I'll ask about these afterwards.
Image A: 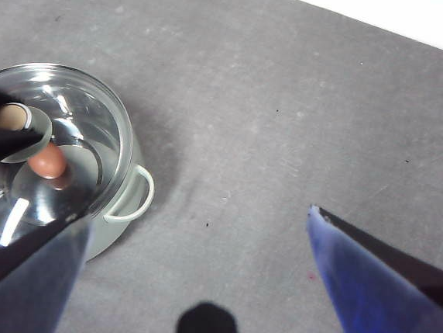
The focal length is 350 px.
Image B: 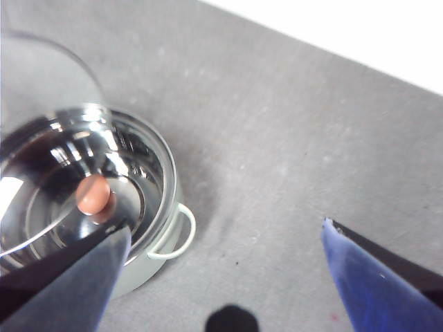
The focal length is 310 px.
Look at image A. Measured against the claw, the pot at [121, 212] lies left.
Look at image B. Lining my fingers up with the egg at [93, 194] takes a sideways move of 17.8cm to the left.
